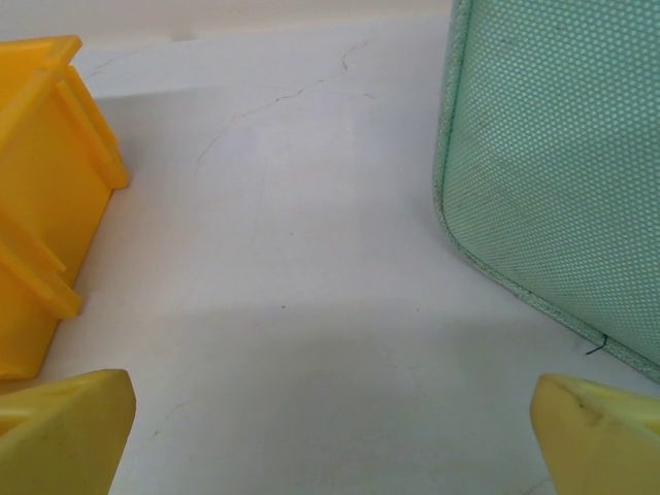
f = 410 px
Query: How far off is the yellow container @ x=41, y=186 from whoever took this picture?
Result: Looks like 17.6 centimetres.
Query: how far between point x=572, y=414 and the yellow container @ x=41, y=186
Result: roughly 20.8 centimetres
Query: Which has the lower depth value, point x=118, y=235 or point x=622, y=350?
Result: Closer: point x=622, y=350
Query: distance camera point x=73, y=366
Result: Around 17.4 centimetres.
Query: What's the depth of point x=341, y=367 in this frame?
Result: It's 16.5 centimetres away.
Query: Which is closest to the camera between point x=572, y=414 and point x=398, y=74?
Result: It looks like point x=572, y=414 is nearer.
